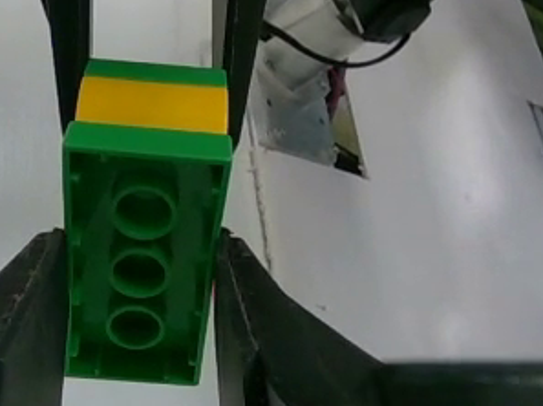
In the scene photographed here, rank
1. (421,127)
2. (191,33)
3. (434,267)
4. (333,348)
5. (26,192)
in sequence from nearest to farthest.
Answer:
(333,348), (26,192), (191,33), (434,267), (421,127)

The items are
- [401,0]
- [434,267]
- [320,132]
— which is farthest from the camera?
[434,267]

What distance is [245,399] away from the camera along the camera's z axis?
8.6cm

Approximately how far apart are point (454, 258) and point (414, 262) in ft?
0.220

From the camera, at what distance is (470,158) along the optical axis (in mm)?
790

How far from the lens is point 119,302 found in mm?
154

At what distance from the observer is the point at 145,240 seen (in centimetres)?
14.5

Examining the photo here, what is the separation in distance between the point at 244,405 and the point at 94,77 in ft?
0.287

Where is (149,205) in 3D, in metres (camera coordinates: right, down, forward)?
(-0.025, 0.001, 0.143)

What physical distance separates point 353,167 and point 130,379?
47.9cm

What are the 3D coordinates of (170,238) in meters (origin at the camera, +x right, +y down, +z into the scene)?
(-0.021, 0.007, 0.146)

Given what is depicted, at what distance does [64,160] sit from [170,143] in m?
0.020

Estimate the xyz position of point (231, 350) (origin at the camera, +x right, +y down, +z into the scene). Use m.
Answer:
(-0.006, 0.021, 0.106)

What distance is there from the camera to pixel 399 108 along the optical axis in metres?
0.723

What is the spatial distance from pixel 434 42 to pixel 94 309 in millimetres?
751

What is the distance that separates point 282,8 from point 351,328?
0.258m

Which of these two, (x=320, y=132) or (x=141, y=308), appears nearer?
(x=141, y=308)

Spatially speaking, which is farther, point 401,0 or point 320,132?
point 320,132

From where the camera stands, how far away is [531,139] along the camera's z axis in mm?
921

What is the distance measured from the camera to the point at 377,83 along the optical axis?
0.711 metres

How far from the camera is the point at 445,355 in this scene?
0.611 meters

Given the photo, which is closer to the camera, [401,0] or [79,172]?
[79,172]

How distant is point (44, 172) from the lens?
404 millimetres
